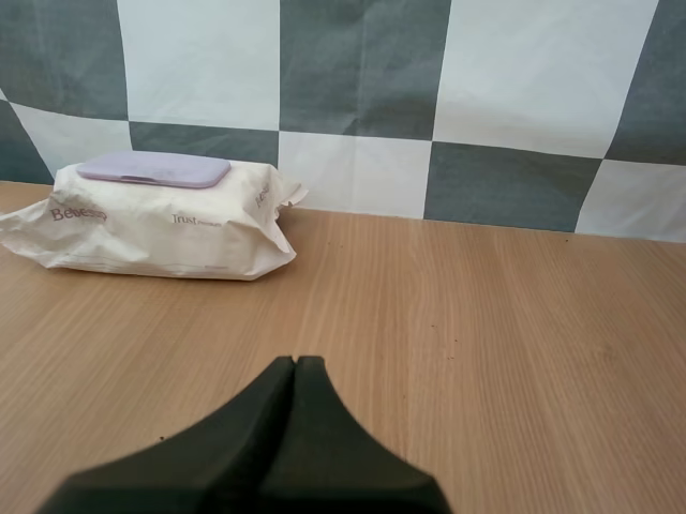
Input: Is distance camera to the pack at (149, 221) smaller than 20 in? True or false?
Output: True
Input: Is the point at (312, 153) at less than 11 in from the camera? True or false?
Output: False
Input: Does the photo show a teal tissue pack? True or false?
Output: False
Input: Along the viewing direction, how far away is the point at (360, 388)? Answer in a sentence.
Output: The point at (360, 388) sits about 10.3 in away.
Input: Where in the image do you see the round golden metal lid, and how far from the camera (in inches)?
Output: I can't spot any round golden metal lid.
